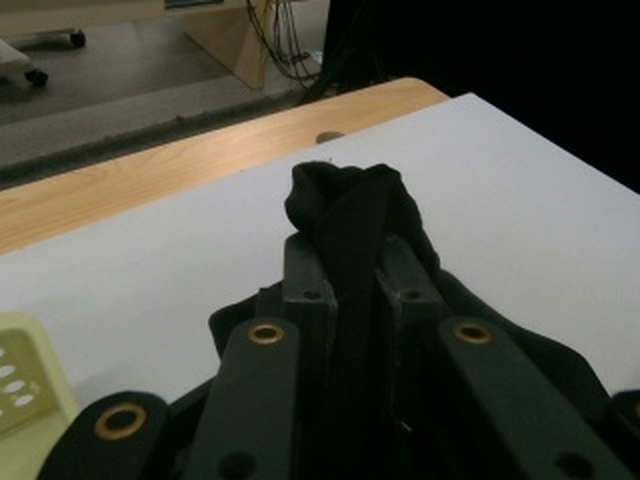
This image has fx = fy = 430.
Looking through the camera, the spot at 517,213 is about 46 centimeters away.
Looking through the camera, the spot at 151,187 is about 41 centimeters away.
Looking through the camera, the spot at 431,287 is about 9 centimeters away.
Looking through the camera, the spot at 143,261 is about 33 centimeters away.
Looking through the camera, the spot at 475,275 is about 39 centimeters away.
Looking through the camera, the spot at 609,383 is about 34 centimeters away.
